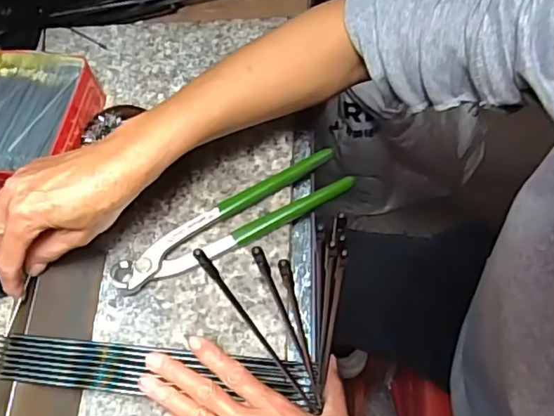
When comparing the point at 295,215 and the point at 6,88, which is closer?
the point at 295,215

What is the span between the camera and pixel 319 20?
0.40 m

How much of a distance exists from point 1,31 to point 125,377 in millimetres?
375

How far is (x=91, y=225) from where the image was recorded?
0.37m

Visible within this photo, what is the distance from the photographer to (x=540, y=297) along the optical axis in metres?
0.30

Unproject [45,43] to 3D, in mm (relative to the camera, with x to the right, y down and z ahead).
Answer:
(-236, -168, 558)

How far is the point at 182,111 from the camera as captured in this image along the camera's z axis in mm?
374

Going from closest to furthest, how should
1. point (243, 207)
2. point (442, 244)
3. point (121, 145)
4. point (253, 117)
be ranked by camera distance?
point (121, 145)
point (253, 117)
point (243, 207)
point (442, 244)

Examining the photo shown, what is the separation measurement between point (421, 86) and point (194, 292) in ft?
0.72

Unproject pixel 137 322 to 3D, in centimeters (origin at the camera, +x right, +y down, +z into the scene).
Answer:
(-10.6, 8.7, 41.6)

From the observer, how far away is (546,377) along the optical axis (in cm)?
29.3

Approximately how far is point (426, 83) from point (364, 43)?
5.0 centimetres

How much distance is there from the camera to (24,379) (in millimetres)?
365

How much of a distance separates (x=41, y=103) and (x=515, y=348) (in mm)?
416

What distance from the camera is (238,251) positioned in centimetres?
43.7

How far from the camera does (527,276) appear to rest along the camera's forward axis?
0.979ft

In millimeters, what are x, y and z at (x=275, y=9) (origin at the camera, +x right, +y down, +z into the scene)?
(-3, -210, 603)

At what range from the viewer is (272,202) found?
0.45m

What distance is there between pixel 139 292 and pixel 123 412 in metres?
0.09

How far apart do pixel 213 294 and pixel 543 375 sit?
8.85 inches

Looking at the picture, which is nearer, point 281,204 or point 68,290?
point 68,290

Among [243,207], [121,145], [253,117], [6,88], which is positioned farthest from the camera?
[6,88]
